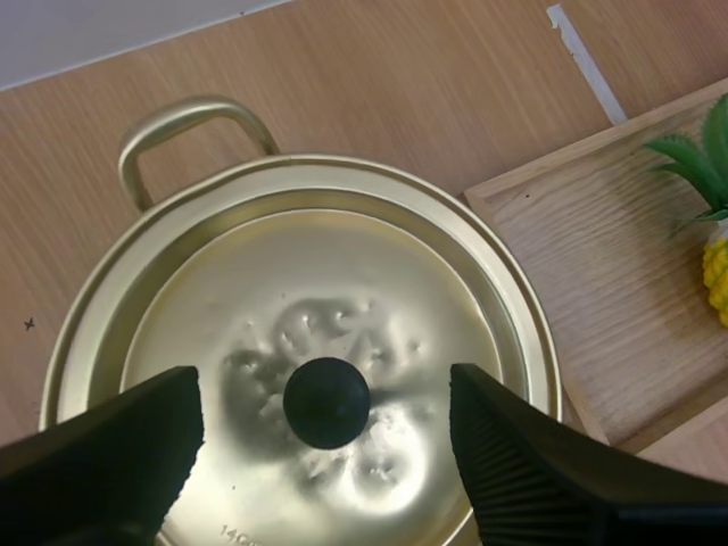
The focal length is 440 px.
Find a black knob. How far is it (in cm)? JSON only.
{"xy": [327, 400], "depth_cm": 12.3}
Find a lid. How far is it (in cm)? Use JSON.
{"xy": [308, 274], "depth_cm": 15.5}
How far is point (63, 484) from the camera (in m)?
0.07
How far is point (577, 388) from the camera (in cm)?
21.6
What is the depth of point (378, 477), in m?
0.15
